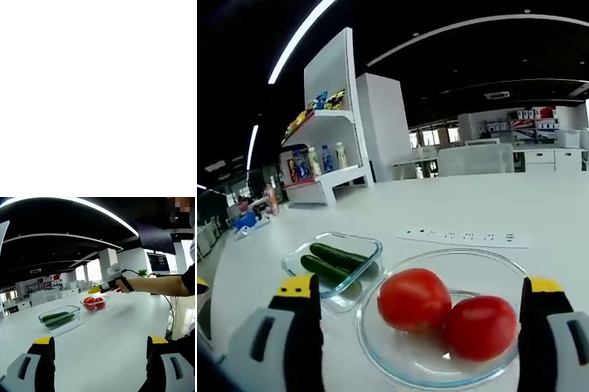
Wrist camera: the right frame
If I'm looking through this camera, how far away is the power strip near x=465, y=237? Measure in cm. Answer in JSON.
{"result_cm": 32.2}
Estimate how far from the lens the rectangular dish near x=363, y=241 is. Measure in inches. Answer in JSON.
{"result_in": 12.1}
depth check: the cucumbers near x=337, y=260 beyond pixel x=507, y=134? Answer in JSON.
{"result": false}
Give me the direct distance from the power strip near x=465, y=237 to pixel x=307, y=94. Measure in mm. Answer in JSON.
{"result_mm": 1770}
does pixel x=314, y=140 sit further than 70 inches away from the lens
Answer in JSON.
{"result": false}
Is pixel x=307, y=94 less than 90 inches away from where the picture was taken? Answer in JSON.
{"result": true}
